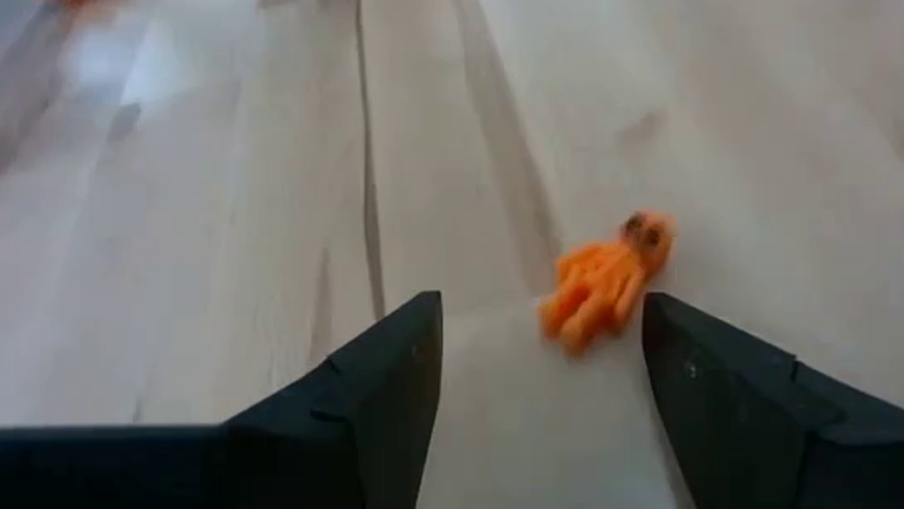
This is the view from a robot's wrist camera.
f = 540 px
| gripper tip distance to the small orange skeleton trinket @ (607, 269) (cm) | 1.6 |
